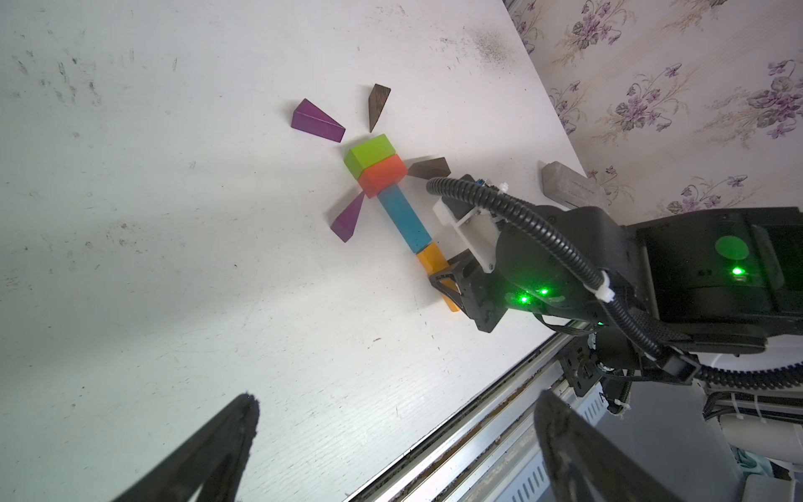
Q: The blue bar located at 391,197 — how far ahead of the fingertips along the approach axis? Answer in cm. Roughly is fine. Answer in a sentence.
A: The along-axis distance from the fingertips to the blue bar located at 391,197 works out to 30 centimeters.
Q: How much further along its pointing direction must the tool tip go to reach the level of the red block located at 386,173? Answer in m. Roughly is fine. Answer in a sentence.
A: Projected onto the approach axis, the distance from the fingertips to the red block located at 386,173 comes to 0.31 meters.
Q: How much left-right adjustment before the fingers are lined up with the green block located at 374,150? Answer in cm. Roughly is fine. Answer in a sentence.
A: The lateral shift required before the jaws line up with the green block located at 374,150 is 3 centimeters to the left.
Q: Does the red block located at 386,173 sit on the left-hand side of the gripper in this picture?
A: Yes.
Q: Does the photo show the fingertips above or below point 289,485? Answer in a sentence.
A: In the photo, the fingertips are above point 289,485.
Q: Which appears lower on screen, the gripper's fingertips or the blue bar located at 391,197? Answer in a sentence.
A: The gripper's fingertips are lower in the photo.
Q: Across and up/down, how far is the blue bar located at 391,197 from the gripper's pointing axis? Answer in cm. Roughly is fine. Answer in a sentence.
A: To center the blue bar located at 391,197 on the tool axis, the gripper moves 1 centimeter to the left and 3 centimeters down.
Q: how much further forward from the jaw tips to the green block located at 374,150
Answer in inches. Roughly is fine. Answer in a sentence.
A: Ignoring sideways offset, the green block located at 374,150 is ahead of the fingertips along the gripper's axis by 13 inches.
